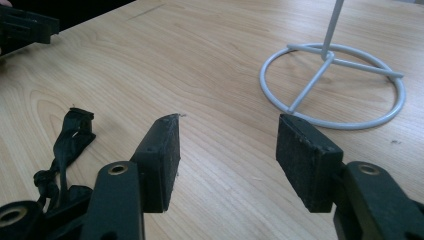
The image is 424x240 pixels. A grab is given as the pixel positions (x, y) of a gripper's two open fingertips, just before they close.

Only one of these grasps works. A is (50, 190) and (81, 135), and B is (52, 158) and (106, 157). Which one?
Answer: B

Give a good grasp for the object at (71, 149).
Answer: [[38, 162], [96, 159]]

